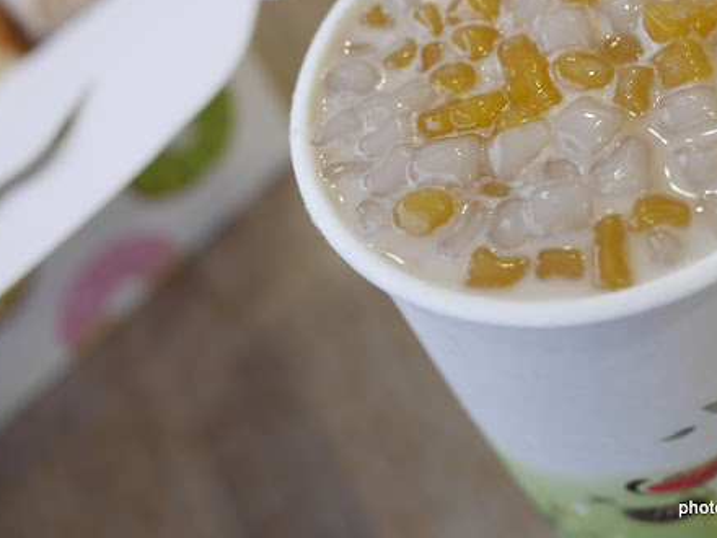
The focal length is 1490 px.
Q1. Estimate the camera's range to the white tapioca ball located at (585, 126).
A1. Approximately 25.2cm.

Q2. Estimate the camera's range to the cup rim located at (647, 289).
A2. Approximately 22.6cm.

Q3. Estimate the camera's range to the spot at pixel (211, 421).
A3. Approximately 37.7cm.

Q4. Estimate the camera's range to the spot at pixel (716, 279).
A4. Approximately 22.7cm.

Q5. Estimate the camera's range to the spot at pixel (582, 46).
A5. Approximately 26.6cm.

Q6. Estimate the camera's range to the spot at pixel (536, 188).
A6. Approximately 24.9cm.

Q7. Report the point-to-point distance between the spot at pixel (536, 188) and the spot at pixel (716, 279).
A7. Approximately 3.7cm.

